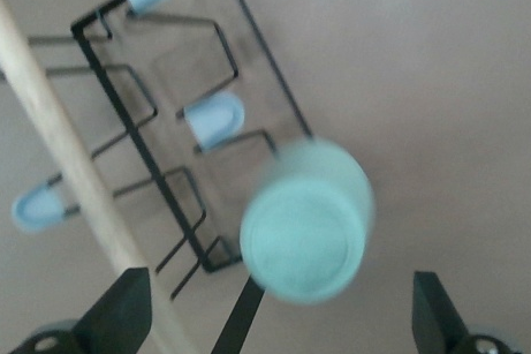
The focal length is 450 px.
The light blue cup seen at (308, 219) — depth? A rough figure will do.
Roughly 22 cm.
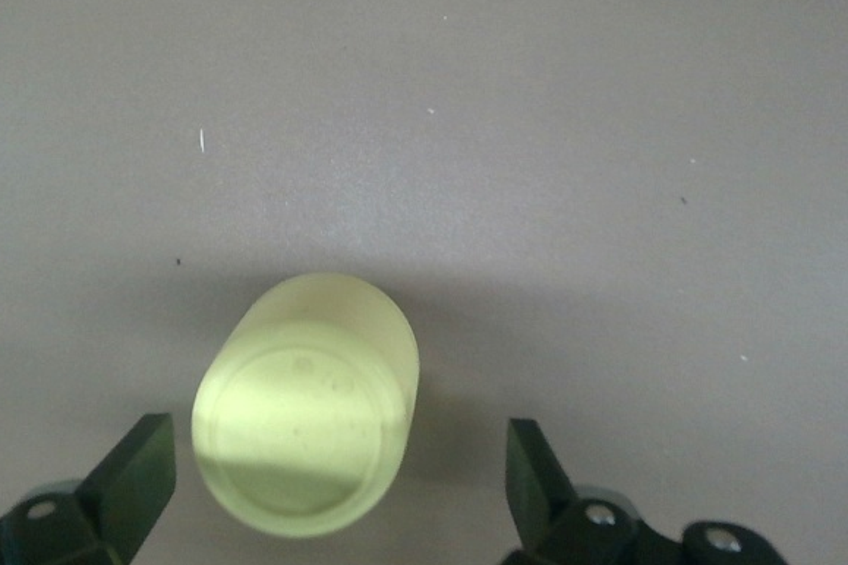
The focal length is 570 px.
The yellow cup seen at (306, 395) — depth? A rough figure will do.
Roughly 14 cm.
